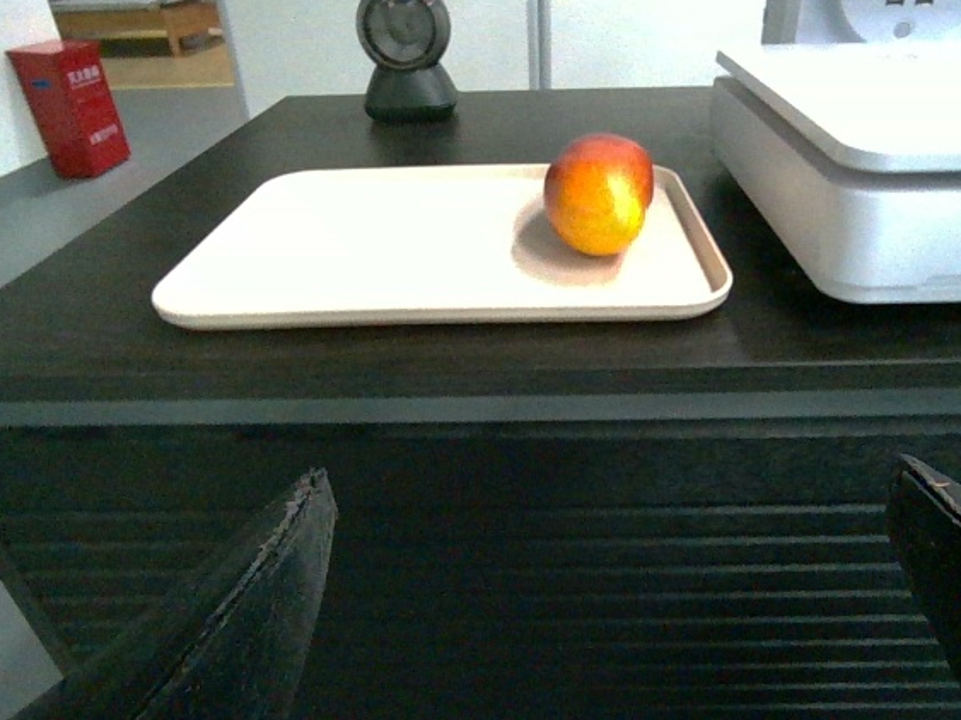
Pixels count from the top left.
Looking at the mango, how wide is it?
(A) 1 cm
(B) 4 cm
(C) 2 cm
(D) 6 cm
D
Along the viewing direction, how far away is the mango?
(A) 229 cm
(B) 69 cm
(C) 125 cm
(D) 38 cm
D
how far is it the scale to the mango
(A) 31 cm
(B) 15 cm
B
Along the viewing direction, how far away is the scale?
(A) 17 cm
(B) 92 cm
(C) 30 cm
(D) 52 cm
C
